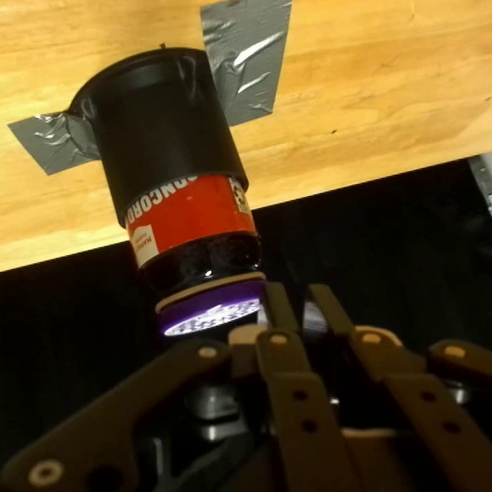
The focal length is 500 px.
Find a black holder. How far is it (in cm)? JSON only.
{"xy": [148, 101], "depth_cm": 26.3}
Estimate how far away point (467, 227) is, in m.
0.945
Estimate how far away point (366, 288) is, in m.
0.851
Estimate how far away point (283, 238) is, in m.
0.850
